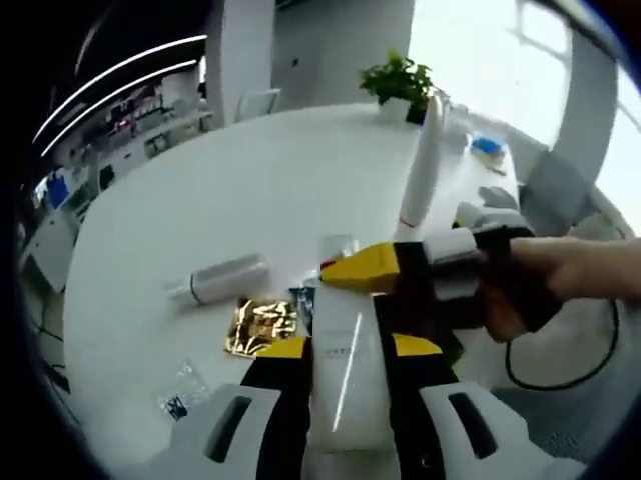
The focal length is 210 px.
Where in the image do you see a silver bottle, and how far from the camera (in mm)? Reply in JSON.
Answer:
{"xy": [220, 278], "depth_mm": 180}

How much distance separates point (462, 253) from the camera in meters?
0.107

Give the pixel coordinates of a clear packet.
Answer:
(185,395)

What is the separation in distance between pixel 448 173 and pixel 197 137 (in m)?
0.988

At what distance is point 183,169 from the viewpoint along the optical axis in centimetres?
43.4

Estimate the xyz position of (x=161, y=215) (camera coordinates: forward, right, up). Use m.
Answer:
(0.291, -0.339, 0.059)

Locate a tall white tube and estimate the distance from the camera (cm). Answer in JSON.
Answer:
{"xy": [419, 170], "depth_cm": 19.3}

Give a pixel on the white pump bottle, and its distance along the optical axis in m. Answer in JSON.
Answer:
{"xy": [344, 350], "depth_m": 0.095}

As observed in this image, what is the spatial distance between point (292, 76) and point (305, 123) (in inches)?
102.16

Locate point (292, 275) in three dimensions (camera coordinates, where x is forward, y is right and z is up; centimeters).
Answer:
(22.3, -5.2, -3.1)

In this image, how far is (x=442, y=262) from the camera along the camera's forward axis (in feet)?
0.362

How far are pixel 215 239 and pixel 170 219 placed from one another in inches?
5.42

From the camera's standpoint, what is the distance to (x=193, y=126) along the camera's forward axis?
9.537ft

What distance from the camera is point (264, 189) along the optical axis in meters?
0.346

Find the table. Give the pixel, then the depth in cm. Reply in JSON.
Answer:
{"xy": [250, 190], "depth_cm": 34.3}

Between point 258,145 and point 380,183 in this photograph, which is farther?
point 258,145

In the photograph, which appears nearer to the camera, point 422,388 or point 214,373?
point 422,388

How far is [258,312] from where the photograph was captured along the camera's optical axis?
18.7 cm

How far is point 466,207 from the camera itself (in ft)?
0.566

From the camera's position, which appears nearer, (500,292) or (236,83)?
(500,292)

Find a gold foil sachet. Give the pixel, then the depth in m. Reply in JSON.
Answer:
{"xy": [262, 325], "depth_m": 0.178}

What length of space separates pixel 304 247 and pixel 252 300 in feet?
0.295

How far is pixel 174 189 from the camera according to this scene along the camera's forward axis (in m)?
0.357
